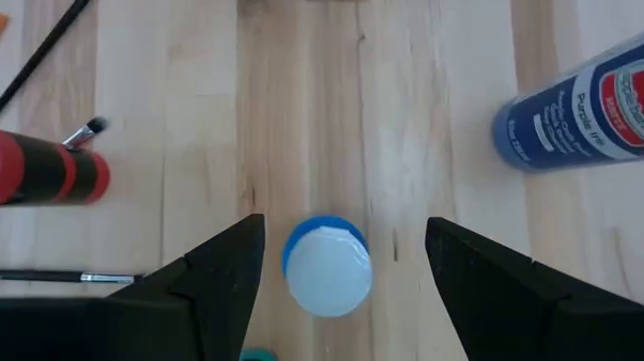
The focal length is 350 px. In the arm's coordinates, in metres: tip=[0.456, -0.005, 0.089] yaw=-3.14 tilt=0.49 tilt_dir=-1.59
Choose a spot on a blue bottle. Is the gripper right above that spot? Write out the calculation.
Blue bottle: pixel (582, 124)
Where the gripper would land: (330, 223)
Gap right in the picture ≈ 0.101 m
Gap up in the picture ≈ 0.042 m
Picture right, in the arm's axes = (cos(yaw), sin(yaw)) = (cos(-3.14), sin(-3.14)) = (-1.000, -0.002)
Picture up, in the arm's axes = (-sin(yaw), cos(yaw)) = (0.002, -1.000)
Move = gap right × picture right + gap up × picture up = 0.101 × (-1.000, -0.002) + 0.042 × (0.002, -1.000) = (-0.101, -0.042) m
New position = tip + move = (0.456, -0.005) + (-0.101, -0.042) = (0.355, -0.047) m
Length of the move = √((-0.101)² + (-0.042)²) = 0.109 m
Lined up (within 0.02 m)? 0.109 ≥ 0.02, so no
